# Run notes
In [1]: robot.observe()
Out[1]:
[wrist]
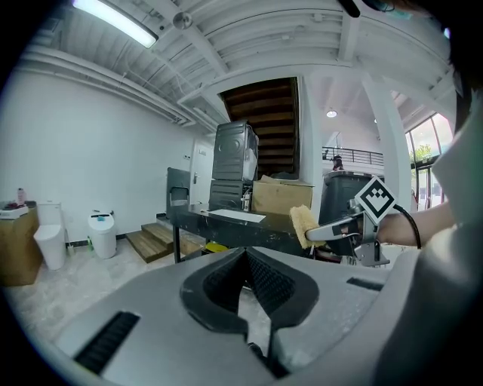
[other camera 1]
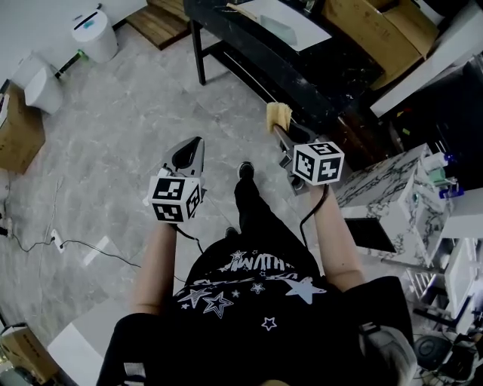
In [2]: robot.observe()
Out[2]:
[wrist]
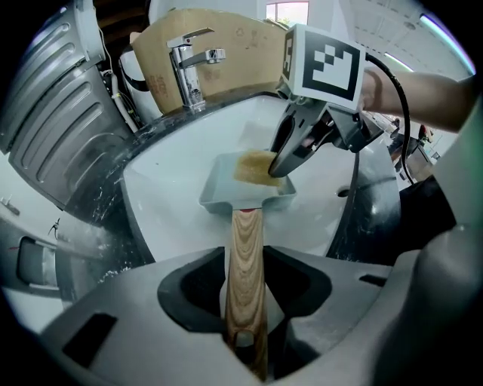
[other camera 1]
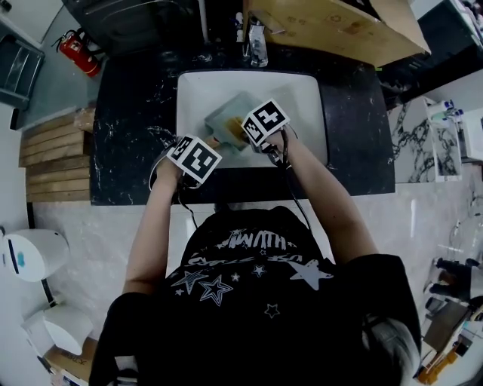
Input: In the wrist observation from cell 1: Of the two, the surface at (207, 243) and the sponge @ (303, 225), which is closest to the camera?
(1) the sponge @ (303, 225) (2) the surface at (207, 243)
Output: 1
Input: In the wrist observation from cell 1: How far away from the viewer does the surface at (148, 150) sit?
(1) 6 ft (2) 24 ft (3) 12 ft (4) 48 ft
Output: 1
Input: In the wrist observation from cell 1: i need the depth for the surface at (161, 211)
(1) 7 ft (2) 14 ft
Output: 1
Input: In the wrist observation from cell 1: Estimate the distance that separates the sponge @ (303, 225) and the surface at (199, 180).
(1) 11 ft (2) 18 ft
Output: 1
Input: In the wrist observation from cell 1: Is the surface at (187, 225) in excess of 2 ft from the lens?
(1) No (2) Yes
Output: 2
